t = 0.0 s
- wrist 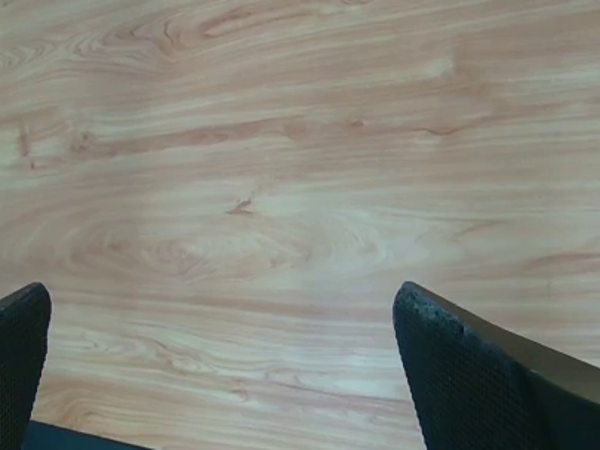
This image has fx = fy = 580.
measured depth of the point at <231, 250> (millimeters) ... 457
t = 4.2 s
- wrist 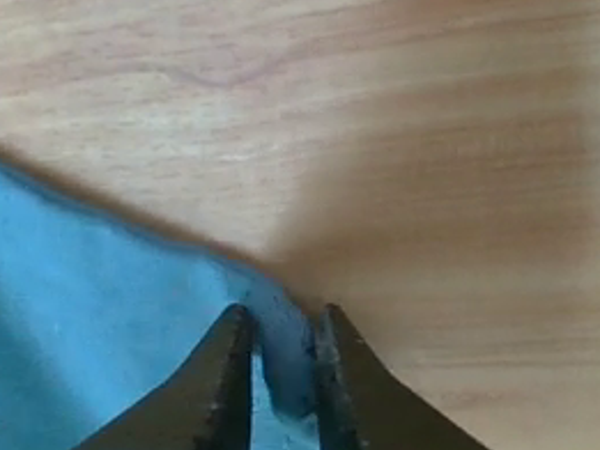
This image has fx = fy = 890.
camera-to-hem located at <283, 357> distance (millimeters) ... 150
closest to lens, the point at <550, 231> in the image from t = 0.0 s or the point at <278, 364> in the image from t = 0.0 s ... point at <550, 231> in the image from t = 0.0 s
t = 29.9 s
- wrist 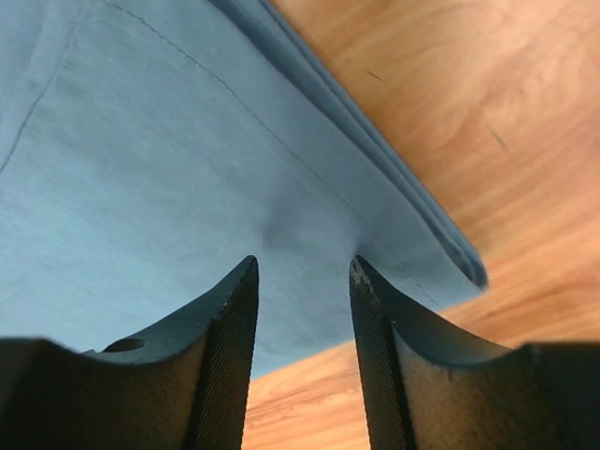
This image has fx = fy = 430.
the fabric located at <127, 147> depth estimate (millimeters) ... 143
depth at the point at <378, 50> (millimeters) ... 111
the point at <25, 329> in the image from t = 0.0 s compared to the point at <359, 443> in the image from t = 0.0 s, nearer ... point at <25, 329> in the image from t = 0.0 s
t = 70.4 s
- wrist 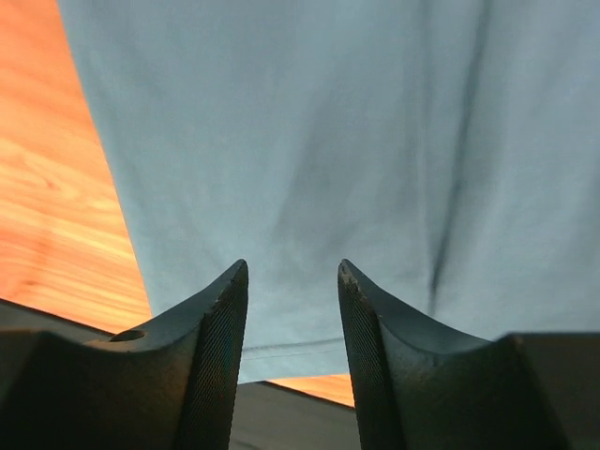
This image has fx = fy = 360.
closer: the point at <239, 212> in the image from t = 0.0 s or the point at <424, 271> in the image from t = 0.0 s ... point at <424, 271> in the image from t = 0.0 s
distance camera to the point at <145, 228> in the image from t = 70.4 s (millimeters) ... 184
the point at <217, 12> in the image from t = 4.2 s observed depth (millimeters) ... 135
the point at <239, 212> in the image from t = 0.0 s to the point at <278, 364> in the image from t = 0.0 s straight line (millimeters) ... 122
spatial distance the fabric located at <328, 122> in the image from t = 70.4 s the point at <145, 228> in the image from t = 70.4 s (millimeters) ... 105
